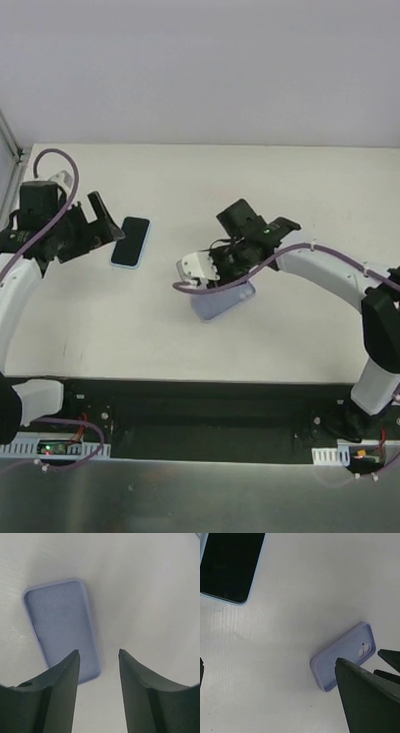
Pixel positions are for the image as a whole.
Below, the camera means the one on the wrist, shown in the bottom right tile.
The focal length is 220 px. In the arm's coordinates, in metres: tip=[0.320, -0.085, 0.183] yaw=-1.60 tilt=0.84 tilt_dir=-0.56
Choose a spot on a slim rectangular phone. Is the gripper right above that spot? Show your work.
Slim rectangular phone: pixel (234, 549)
Going straight down, the gripper lands at: (207, 629)
Offset right in the picture: about 0.035 m
Offset up in the picture: about 0.101 m
Picture right, in the arm's axes = (cos(yaw), sin(yaw)) = (cos(-1.60), sin(-1.60)) = (-0.029, -1.000)
Picture up, in the arm's axes = (-sin(yaw), cos(yaw)) = (1.000, -0.029)
Move = offset right * picture right + offset up * picture up = 0.035 * (-0.029, -1.000) + 0.101 * (1.000, -0.029) = (0.100, -0.038) m
Target = tip + move = (0.320, -0.085) + (0.100, -0.038) = (0.420, -0.123) m
Distance to move = sqrt(0.100^2 + (-0.038)^2) = 0.107 m
Lined up (within 0.02 m)? 0.107 >= 0.02, so no
